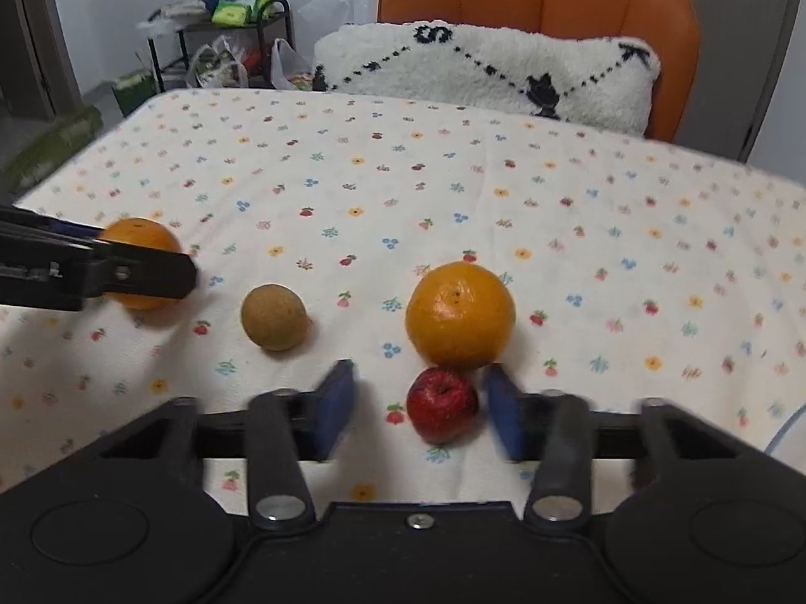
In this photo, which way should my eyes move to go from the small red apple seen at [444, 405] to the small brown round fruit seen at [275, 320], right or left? left
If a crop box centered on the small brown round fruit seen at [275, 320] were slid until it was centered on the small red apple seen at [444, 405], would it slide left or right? right
